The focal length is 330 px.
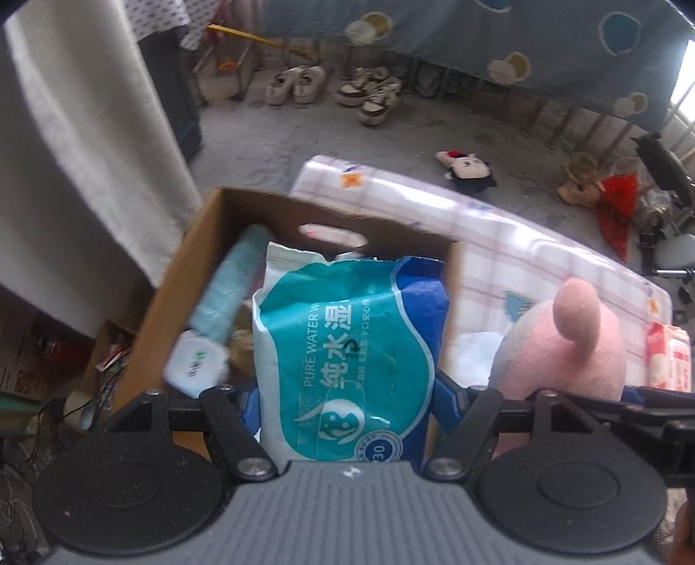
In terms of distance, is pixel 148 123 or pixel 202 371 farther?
pixel 148 123

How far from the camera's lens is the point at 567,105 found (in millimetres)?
1005

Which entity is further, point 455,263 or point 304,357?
point 455,263

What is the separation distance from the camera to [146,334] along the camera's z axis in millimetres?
271

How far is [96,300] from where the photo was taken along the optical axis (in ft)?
2.094

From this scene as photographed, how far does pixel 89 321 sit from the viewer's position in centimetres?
63.0

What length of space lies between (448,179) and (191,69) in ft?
4.254

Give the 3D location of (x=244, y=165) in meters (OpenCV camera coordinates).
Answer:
(-0.370, -0.469, 1.025)

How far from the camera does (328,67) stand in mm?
1235

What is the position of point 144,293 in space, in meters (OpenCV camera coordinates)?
(-0.587, -0.017, 0.792)

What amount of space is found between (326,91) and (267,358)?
145.1 cm

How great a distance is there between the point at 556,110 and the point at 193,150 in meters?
1.532

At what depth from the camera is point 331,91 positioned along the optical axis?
1220mm

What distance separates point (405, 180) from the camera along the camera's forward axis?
497mm

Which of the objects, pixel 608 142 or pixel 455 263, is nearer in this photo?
pixel 455 263

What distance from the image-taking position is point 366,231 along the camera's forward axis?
35.5cm

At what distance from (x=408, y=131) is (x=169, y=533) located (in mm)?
1329

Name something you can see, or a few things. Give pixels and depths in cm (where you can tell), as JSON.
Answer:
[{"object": "red-and-white carton", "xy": [669, 356]}, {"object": "concrete floor", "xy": [303, 134], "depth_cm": 109.7}, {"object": "pink checked plastic cloth", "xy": [499, 243], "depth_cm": 45.4}, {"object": "pale blue soft roll", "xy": [226, 286], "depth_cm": 34.7}, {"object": "small white packet", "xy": [195, 363], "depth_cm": 31.3}, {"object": "open cardboard box", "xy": [173, 278], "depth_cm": 29.9}]
